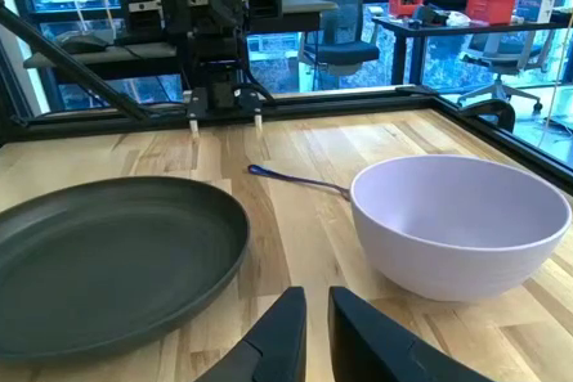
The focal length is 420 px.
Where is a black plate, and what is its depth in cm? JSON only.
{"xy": [83, 274], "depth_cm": 34.9}
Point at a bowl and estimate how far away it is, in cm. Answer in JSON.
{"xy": [462, 219], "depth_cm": 36.0}
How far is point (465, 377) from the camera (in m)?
0.062
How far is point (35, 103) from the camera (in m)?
0.728
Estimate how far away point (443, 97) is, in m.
0.732
